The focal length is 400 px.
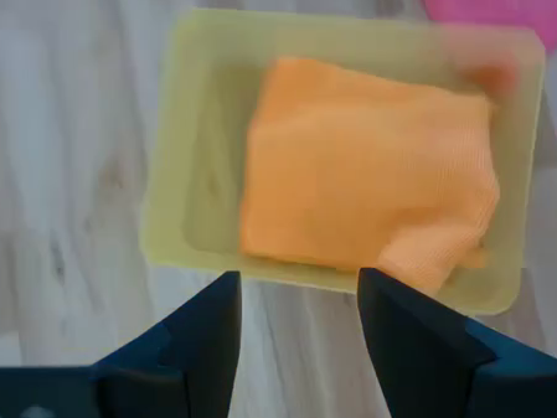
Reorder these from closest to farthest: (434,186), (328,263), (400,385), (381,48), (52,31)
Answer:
1. (400,385)
2. (434,186)
3. (328,263)
4. (381,48)
5. (52,31)

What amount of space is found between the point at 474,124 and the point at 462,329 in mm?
243

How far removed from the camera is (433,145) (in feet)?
0.915

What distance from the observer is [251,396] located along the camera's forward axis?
1.086 feet

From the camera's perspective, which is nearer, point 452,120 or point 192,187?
point 452,120

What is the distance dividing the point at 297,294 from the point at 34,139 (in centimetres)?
27.9

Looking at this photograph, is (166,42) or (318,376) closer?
(318,376)

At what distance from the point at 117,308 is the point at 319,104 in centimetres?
24.4

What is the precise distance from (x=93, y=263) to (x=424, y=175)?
0.930 ft

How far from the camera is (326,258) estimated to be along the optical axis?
0.312m

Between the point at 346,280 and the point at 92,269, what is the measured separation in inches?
8.74

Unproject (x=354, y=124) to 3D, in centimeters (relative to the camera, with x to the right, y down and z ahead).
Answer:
(5.6, -6.3, 30.6)

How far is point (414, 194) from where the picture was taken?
0.280 metres

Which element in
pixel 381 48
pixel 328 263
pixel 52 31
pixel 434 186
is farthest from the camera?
pixel 52 31

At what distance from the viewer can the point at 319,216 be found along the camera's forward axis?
0.312m

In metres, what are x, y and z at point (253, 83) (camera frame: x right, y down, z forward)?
(-0.022, -0.108, 0.347)

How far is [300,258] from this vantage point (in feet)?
1.033

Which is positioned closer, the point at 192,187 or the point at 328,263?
the point at 328,263

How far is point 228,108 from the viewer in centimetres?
34.8

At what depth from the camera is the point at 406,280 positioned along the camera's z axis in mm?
258

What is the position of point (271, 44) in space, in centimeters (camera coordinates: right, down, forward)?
(-0.7, -14.2, 34.8)

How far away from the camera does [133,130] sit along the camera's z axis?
355 millimetres

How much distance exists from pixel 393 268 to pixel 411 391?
19.3 cm
